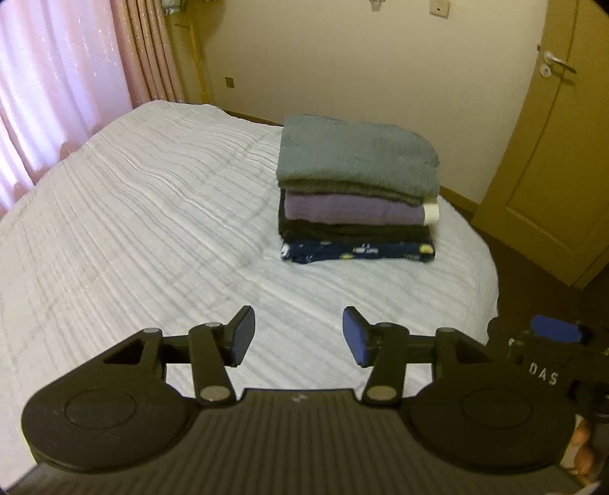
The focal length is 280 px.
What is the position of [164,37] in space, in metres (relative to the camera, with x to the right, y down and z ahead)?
(-0.856, -1.273, 1.239)

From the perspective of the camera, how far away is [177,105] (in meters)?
1.004

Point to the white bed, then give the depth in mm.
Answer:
[152,229], 608 mm

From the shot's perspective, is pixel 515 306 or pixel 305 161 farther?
pixel 515 306

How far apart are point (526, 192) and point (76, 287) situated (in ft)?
5.626

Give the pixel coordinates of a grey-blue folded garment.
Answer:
[354, 156]

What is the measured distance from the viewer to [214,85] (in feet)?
5.913

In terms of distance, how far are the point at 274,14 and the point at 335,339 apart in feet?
5.381

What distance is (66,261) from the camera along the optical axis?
1.837ft

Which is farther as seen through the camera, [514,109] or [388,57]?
[388,57]

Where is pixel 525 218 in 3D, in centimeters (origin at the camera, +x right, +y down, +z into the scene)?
(110.1, -12.7, 108.2)

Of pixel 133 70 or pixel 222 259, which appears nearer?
pixel 222 259

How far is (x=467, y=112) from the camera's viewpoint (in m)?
1.066

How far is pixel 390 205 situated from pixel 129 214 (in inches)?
24.78

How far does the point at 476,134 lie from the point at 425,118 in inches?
10.66

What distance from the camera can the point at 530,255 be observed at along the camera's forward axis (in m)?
1.156

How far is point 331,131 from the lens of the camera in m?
0.491

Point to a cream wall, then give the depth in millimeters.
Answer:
[362, 57], 1174 millimeters

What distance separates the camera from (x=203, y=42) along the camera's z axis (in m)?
1.542

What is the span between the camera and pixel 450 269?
518mm
